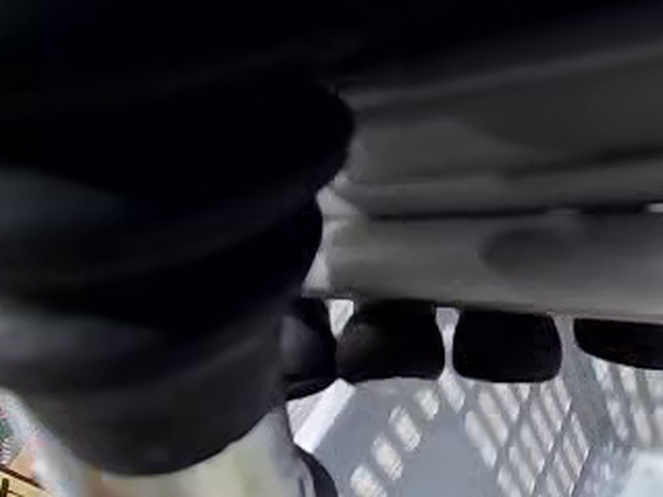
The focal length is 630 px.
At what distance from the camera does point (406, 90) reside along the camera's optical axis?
0.08 metres

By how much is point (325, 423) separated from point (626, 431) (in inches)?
7.77

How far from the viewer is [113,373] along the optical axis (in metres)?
0.06

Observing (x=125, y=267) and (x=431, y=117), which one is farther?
(x=431, y=117)

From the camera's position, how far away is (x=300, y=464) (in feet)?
0.31

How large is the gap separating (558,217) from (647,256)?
0.01 m

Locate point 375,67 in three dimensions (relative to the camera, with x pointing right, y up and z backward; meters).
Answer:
(0.005, 0.021, -0.078)

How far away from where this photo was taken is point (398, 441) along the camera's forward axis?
208 millimetres

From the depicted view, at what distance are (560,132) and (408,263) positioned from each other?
2.9 centimetres

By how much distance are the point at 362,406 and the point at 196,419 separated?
137mm

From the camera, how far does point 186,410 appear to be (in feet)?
0.21

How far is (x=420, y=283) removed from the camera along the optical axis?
0.301 feet

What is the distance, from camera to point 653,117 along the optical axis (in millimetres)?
67

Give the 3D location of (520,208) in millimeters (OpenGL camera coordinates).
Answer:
(25, 5, -84)

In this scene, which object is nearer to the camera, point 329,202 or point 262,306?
point 262,306

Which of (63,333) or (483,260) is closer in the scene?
(63,333)

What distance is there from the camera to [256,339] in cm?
6.4

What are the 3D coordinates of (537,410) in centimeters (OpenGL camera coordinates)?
(9.5, -7.4, -27.6)

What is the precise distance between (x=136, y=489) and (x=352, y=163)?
0.05 metres

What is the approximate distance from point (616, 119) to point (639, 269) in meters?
0.02

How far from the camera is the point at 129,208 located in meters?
0.05
